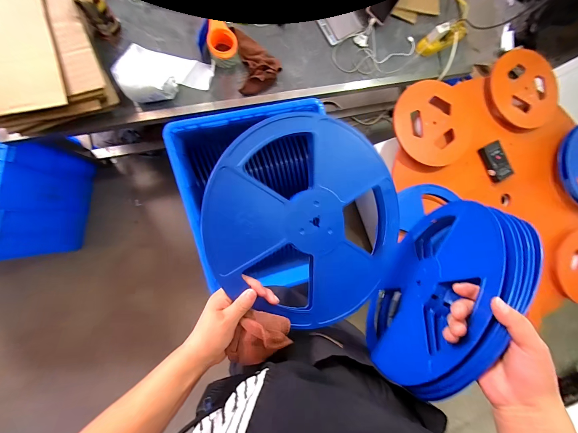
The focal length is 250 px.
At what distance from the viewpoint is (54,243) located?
0.99 meters

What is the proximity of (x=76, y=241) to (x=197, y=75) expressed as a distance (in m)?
0.91

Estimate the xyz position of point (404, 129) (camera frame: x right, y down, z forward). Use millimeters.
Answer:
(370, -279, 798)

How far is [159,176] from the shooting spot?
123.1 cm

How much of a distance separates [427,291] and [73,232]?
4.360ft

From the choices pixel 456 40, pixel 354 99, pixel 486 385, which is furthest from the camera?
pixel 354 99

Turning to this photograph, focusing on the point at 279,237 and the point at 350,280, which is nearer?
the point at 279,237

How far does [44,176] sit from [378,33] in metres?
1.27

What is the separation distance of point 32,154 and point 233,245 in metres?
0.89

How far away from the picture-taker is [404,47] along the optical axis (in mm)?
891

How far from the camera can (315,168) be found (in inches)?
14.88

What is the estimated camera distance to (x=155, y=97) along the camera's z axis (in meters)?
0.70

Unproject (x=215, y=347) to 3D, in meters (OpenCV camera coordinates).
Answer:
(-0.094, 0.167, 0.318)

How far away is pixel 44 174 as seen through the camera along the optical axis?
871mm

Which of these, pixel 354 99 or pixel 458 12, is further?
pixel 354 99

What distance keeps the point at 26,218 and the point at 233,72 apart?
0.83 metres

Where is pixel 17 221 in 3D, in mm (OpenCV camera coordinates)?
(-857, 17, 787)

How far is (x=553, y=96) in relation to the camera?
88.5cm

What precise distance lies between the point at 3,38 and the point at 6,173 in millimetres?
359

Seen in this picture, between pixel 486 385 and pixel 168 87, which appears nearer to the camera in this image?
pixel 486 385

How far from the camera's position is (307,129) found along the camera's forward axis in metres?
0.38

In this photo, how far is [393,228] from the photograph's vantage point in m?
0.44

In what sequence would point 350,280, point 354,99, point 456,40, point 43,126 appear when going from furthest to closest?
point 354,99
point 456,40
point 43,126
point 350,280
